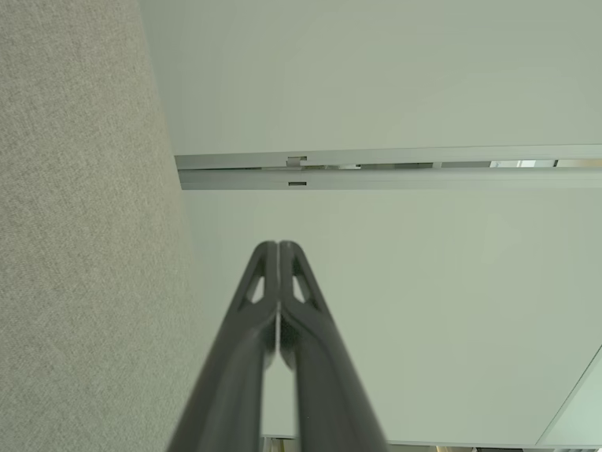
- Depth comparison between pixel [282, 214] and pixel [182, 361]: which is farther?
- Pixel [282, 214]
- Depth comparison between pixel [389, 276] and pixel [109, 152]: which is farther?
- Pixel [389, 276]
- Depth comparison between pixel [236, 16] and pixel [554, 140]: which is farther?
- Pixel [554, 140]
- Camera distance of pixel [499, 67]?
- 0.629 m
- From pixel [282, 214], how far is pixel [236, 16]?
- 0.356 m
- Find the distance between pixel [389, 276] and pixel [554, 140].
- 0.381 m
